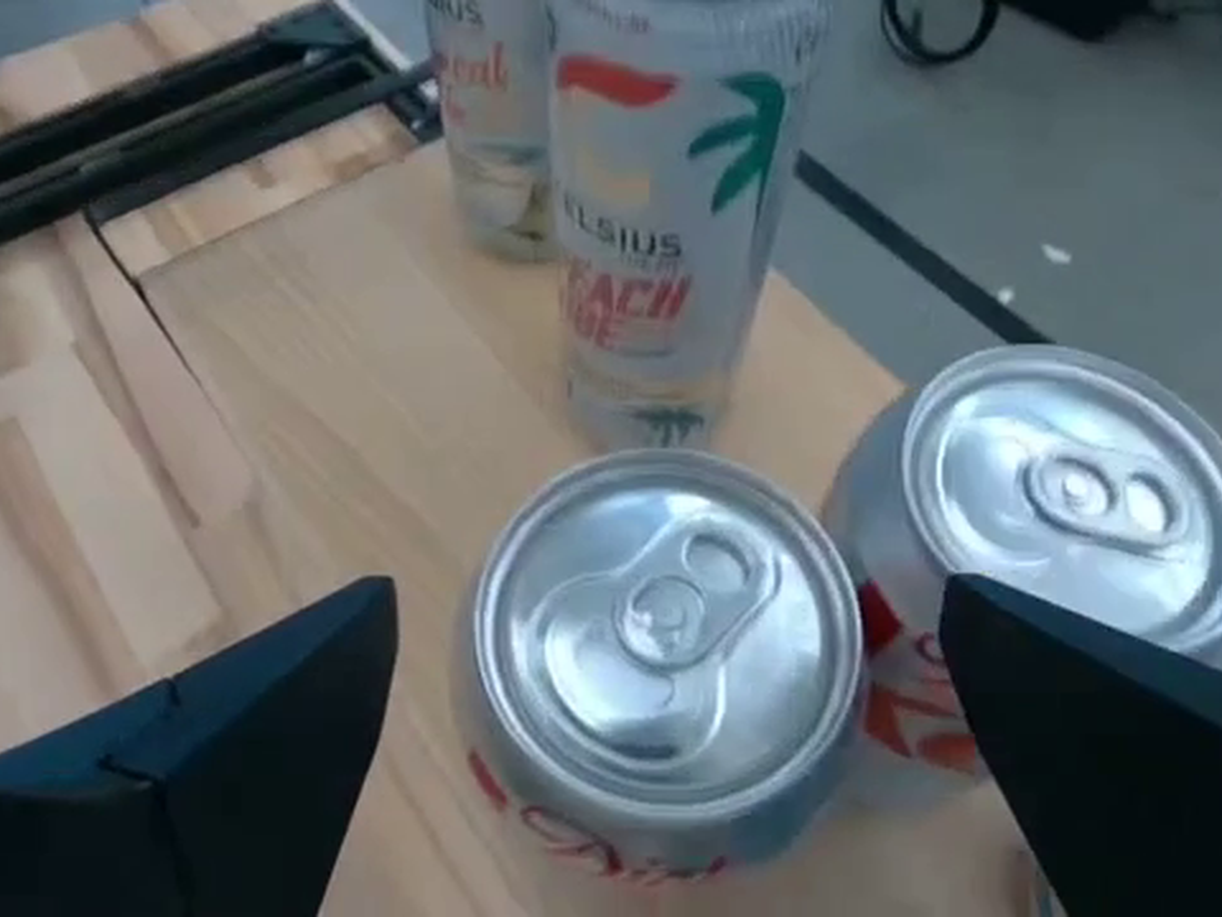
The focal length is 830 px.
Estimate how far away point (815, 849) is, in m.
0.215
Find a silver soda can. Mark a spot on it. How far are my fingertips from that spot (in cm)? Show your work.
Where the fingertips would meet: pixel (683, 605), depth ≈ 10.9 cm
Silver soda can: pixel (663, 678), depth ≈ 11.6 cm
Ahead = object depth - fingertip depth = 11.6 - 10.9 = 0.7 cm
Right of the fingertips ≈ -0.2 cm
Down from the fingertips ≈ 1.2 cm
Total distance = √(ahead² + right² + down²) = √(0.7² + (-0.2)² + 1.2²) = 1.4 cm
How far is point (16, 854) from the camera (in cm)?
4.7
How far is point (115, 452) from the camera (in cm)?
44.1
